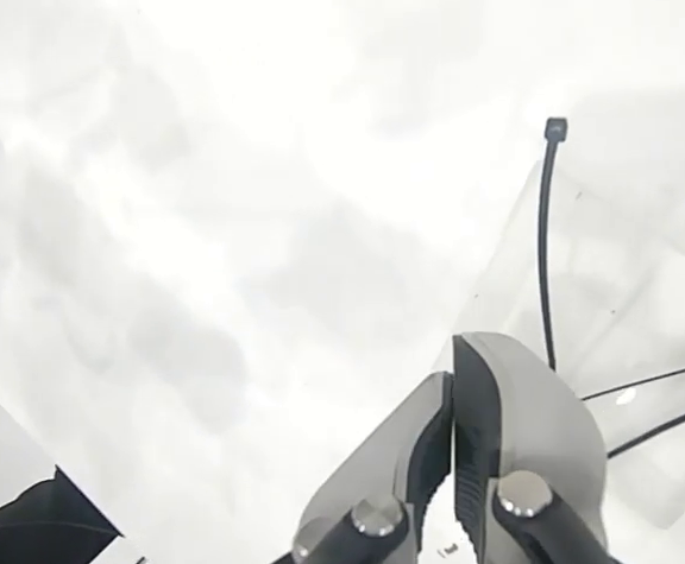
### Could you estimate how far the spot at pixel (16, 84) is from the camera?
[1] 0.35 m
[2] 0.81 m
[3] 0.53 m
[1] 0.35 m

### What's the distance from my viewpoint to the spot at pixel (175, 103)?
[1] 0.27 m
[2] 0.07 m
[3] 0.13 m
[1] 0.27 m

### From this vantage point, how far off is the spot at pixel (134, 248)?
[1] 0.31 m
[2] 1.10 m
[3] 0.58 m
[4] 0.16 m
[1] 0.31 m

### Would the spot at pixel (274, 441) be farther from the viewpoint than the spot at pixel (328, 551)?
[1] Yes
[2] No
[1] Yes

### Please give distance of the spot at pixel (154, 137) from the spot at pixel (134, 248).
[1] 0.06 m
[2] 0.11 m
[1] 0.06 m

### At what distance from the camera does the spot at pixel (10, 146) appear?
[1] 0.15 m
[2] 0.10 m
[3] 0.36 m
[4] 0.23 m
[3] 0.36 m

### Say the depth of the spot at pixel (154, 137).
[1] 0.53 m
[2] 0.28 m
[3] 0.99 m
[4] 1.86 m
[2] 0.28 m

